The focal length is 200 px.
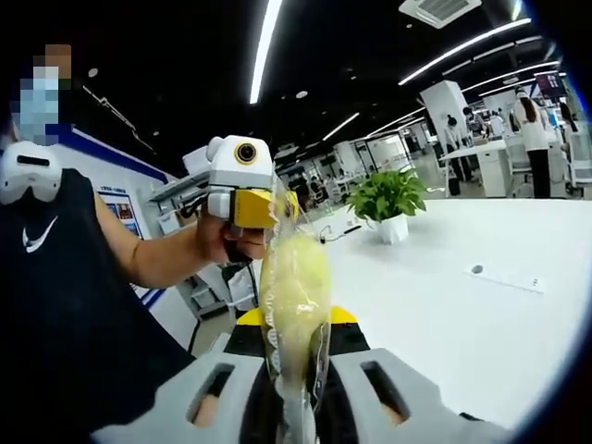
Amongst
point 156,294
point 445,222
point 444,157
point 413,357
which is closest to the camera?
point 413,357

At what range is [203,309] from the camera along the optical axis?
221.1 cm

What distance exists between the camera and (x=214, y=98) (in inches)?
91.57

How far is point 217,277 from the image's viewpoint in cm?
146.0

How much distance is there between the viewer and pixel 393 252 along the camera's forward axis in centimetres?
72.0

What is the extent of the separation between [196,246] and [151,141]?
345.8 cm

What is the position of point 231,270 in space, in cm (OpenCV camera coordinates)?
(-57.4, 45.5, 158.9)

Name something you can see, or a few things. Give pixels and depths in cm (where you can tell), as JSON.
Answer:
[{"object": "potted plant", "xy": [387, 202], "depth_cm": 69.9}, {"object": "clear bag", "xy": [296, 287]}]

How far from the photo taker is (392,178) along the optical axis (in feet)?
2.33

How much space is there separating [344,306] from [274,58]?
282.0cm

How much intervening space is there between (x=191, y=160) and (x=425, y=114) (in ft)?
20.96

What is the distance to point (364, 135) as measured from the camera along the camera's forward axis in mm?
5413

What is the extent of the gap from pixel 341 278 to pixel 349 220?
778 mm

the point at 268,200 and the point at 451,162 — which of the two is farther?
the point at 451,162

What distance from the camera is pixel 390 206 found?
722mm

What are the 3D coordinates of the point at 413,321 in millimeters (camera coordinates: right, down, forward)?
(281, 250, 361)

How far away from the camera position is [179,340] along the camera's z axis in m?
1.53

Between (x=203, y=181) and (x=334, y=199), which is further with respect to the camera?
(x=334, y=199)
